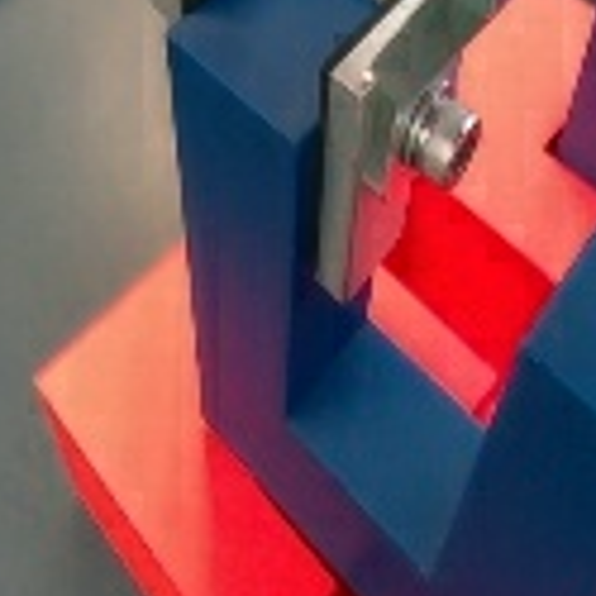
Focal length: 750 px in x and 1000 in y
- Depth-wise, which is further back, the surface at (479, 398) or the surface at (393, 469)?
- The surface at (479, 398).
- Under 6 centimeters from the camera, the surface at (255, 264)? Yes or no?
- No.
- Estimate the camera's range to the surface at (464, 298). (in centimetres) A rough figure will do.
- 27 centimeters.
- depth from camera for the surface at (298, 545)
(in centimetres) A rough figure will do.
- 19 centimeters.
